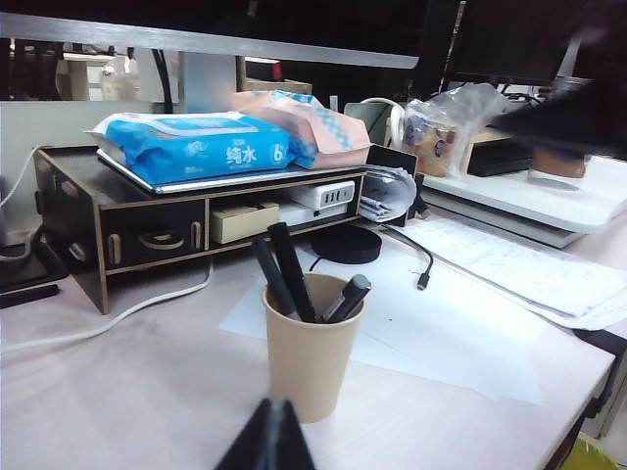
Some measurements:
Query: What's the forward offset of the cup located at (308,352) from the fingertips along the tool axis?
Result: 15.4 centimetres.
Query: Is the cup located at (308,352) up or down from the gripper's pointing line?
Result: Down.
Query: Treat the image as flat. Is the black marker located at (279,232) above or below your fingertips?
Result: Above.
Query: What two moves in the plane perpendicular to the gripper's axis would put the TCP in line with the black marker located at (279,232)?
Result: Left by 2.3 centimetres and down by 7.4 centimetres.
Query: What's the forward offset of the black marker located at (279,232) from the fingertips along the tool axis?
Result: 21.7 centimetres.
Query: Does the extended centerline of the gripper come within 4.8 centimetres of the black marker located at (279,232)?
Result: No.
